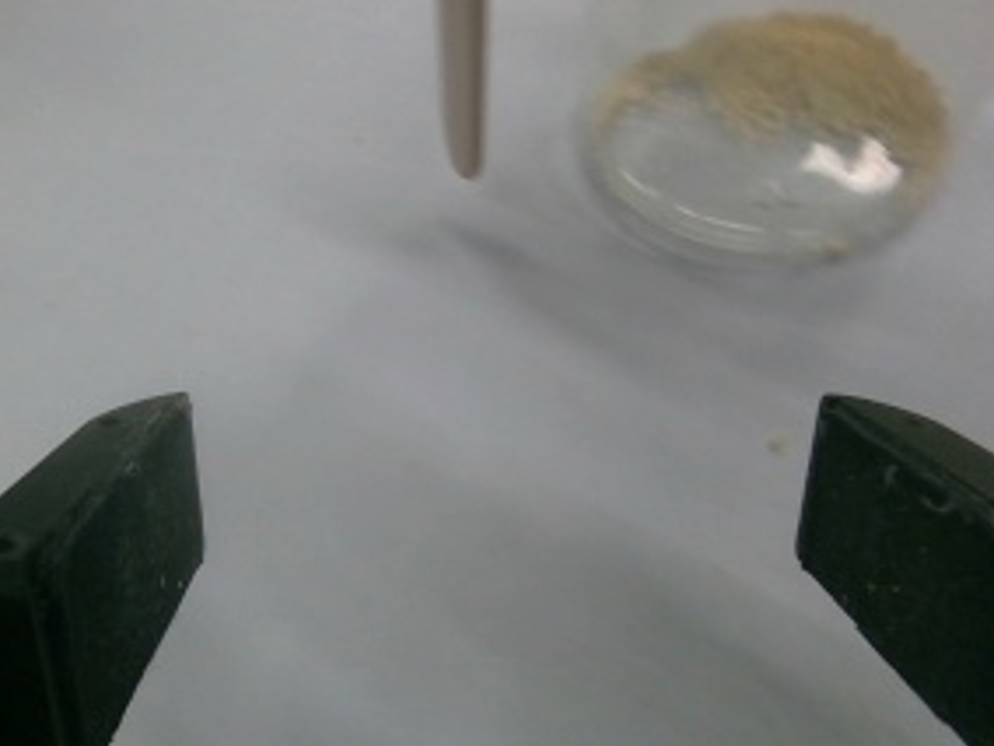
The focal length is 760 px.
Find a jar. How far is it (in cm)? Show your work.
Pixel: (789, 89)
Endpoints: (579, 120), (967, 120)
Size in pixels = 967 - 579 = 388 px
Real size ≈ 8.7 cm
Distance = focal length * real size / size in pixels = 760 * 8.7 / 388 = 17.0 cm
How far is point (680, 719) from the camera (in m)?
0.117
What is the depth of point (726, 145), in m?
0.175
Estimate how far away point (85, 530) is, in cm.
6.8
